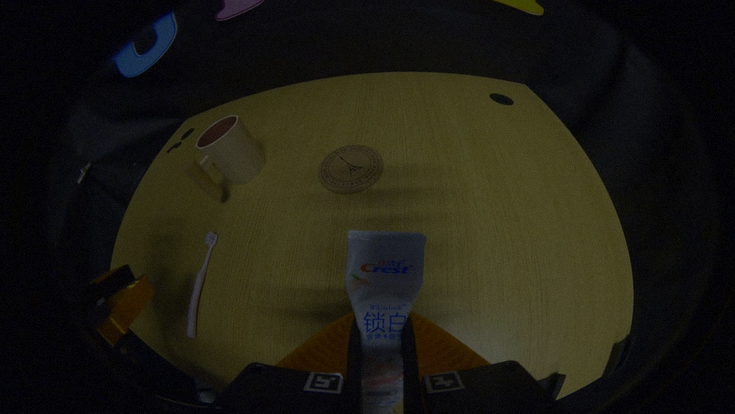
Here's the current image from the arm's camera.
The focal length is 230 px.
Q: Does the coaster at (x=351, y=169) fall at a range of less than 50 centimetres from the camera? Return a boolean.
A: True
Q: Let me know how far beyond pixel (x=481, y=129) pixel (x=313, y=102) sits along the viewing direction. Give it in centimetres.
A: My estimate is 10.4 centimetres.
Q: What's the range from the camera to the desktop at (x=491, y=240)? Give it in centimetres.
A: Around 22.8 centimetres.
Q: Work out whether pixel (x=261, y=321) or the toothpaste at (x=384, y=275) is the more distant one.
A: Probably pixel (x=261, y=321).
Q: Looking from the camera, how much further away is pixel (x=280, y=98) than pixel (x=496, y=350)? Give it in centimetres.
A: 31.4 centimetres behind.
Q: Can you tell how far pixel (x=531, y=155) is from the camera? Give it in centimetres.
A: Close to 28.9 centimetres.
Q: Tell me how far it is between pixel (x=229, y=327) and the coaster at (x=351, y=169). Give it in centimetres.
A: ~29.3 centimetres
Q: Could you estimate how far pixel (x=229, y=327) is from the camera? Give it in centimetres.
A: Maybe 20.8 centimetres.
